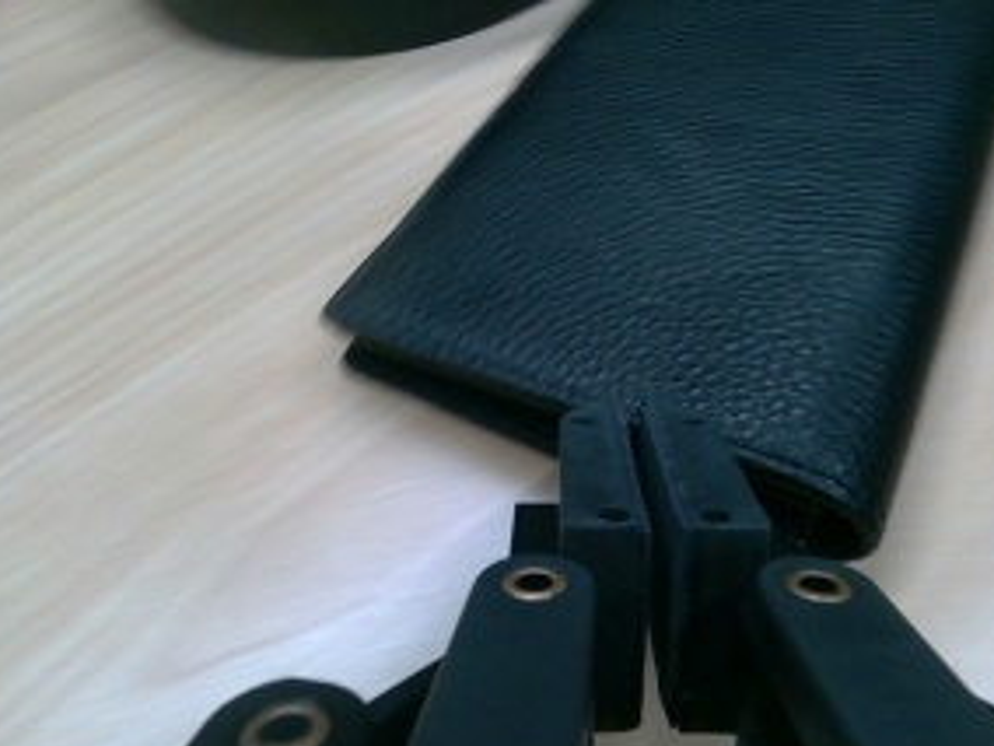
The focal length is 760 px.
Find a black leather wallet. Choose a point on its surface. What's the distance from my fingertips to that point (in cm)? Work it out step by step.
Where the fingertips would meet: pixel (621, 471), depth ≈ 11.4 cm
Black leather wallet: pixel (677, 243), depth ≈ 12.3 cm
Ahead = object depth − fingertip depth = 12.3 − 11.4 = 0.9 cm
Right of the fingertips ≈ 1.0 cm
Down from the fingertips ≈ -3.6 cm
Distance = √(ahead² + right² + down²) = √(0.9² + 1.0² + (-3.6)²) = 3.8 cm
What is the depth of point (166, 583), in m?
0.119
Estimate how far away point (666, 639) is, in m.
0.077
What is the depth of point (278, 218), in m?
0.164
